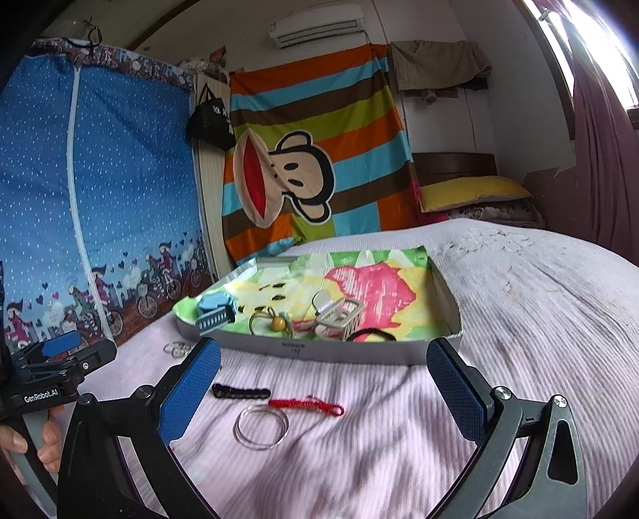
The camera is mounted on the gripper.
From where the camera stands, is the tray seen at (320, 351) or the surface at (398, 99) closer? Use a full sentence.
=> Of the tray seen at (320, 351) and the surface at (398, 99), nearest the camera position is the tray seen at (320, 351).
whether the surface at (344, 118) is farther from the viewer than the surface at (194, 119)
Write 1 for yes and 0 for no.
=> 1
What's nearer the camera in this picture, the surface at (122, 290) or the surface at (364, 407)? Use a full sentence.
=> Looking at the surface at (122, 290) and the surface at (364, 407), what sits nearer the lens is the surface at (364, 407).
